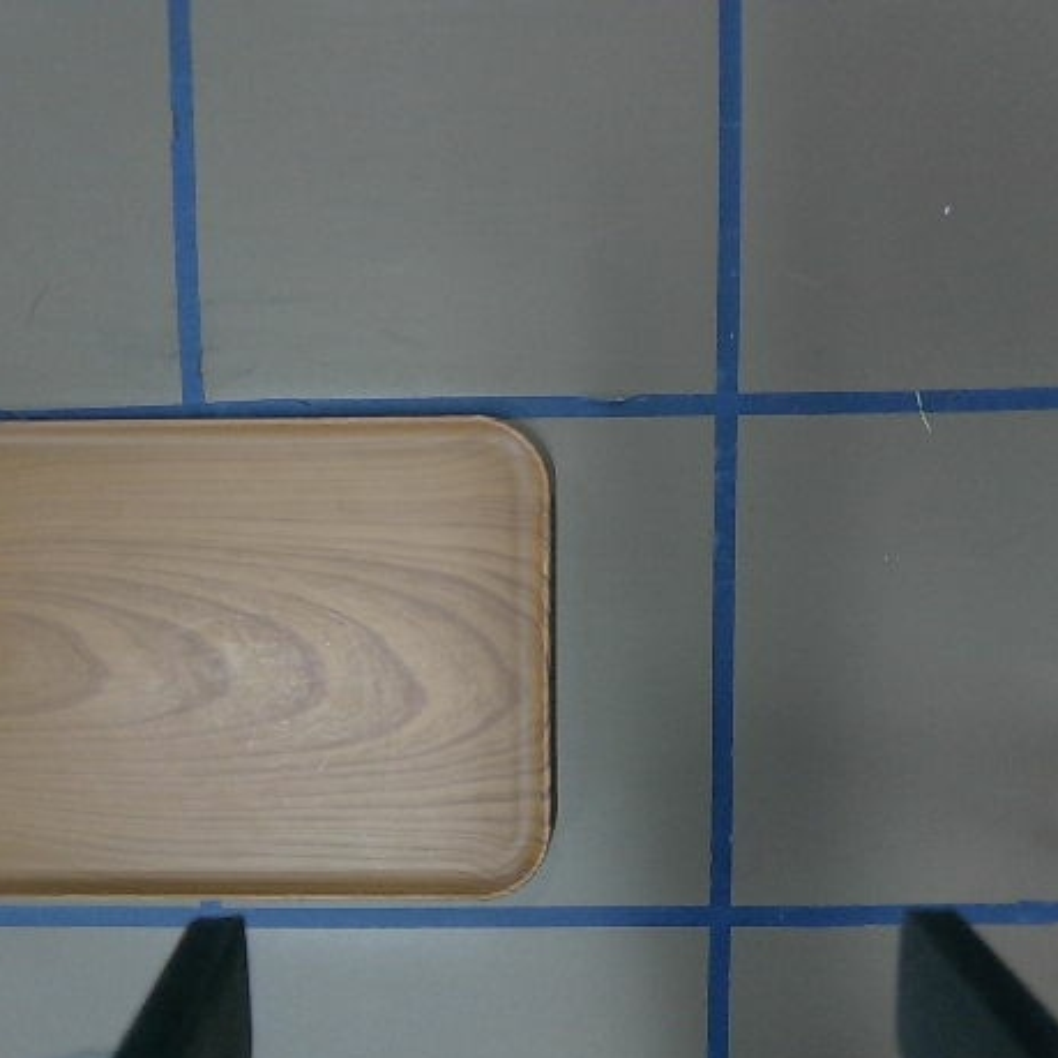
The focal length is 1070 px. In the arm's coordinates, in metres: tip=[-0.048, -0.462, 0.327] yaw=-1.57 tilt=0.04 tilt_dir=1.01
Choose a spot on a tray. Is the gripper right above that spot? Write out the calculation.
Tray: at (203, 658)
Going straight down, the gripper lands at: (532, 617)
Gap right in the image: about -0.155 m
Gap up in the image: about -0.018 m
Image right, in the arm's axes = (cos(yaw), sin(yaw)) = (cos(-1.57), sin(-1.57)) = (0.001, -1.000)
Image up, in the arm's axes = (-sin(yaw), cos(yaw)) = (1.000, 0.001)
Move = gap right * image right + gap up * image up = -0.155 * (0.001, -1.000) + (-0.018) * (1.000, 0.001) = (-0.018, 0.155) m
Goal = tip + move = (-0.048, -0.462) + (-0.018, 0.155) = (-0.066, -0.307) m
Distance to move = sqrt((-0.018)^2 + 0.155^2) = 0.156 m
Lined up (within 0.02 m)? 0.156 >= 0.02, so no
